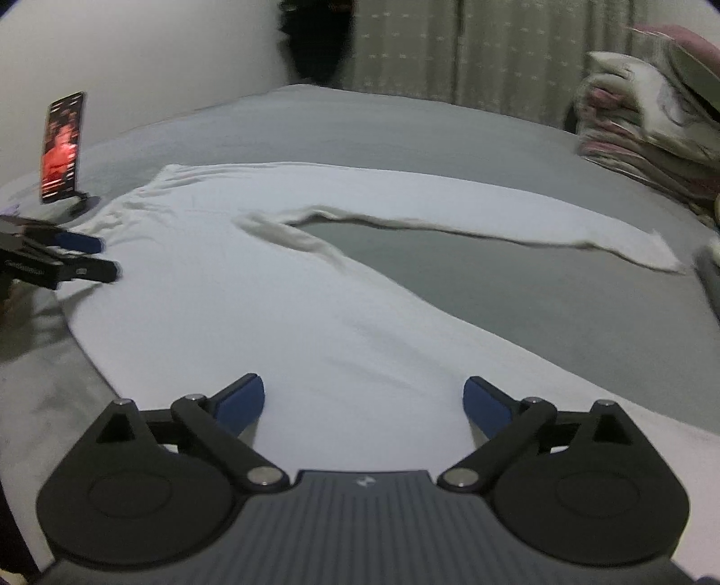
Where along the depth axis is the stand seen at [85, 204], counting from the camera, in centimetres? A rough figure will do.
Roughly 36 cm.
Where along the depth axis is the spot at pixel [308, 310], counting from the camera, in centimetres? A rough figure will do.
Roughly 20 cm.
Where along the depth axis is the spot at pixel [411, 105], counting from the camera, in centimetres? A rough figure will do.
Roughly 105 cm.
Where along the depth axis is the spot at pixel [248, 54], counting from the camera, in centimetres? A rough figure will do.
Roughly 176 cm.
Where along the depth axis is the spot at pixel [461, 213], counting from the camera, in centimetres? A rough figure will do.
Roughly 31 cm.
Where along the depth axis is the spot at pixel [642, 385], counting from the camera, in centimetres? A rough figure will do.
Roughly 15 cm.
